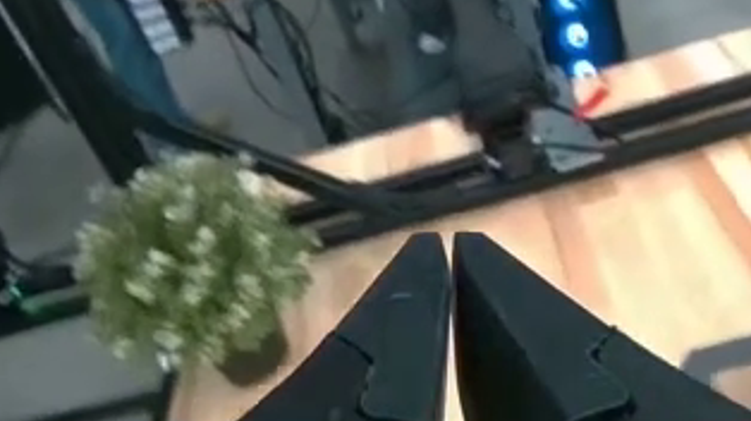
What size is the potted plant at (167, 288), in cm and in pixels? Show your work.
Physical span ≈ 16.5 cm
Opposite edges: (109, 345), (266, 194)
Span in the image = √((266 - 109)² + (345 - 194)²) = 218 px
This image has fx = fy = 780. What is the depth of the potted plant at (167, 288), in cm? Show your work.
Depth = focal length · physical span / span in the image = 780 · 16.5 / 218 = 59.0 cm
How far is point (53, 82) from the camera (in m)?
0.682
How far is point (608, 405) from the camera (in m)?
0.062
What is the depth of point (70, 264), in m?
0.872
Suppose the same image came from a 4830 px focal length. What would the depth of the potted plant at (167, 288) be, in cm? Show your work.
Depth = focal length · physical span / span in the image = 4830 · 16.5 / 218 = 365.6 cm
